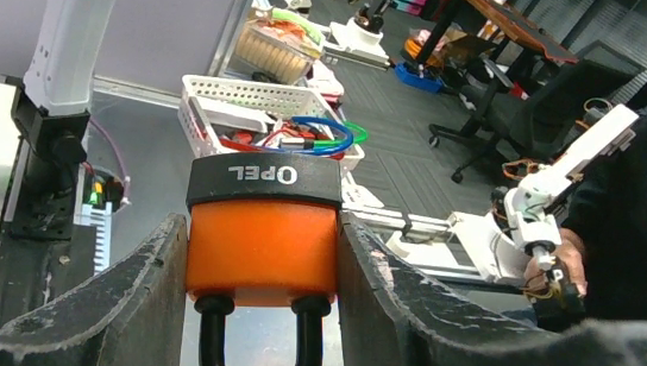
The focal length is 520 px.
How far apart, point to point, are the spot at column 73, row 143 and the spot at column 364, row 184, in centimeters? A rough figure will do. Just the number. 214
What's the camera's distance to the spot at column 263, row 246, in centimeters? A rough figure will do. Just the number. 14
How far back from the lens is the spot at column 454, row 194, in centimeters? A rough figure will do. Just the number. 304
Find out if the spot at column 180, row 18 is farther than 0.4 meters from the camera Yes.
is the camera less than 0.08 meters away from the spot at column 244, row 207 No.
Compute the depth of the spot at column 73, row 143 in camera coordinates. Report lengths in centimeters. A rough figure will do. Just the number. 57
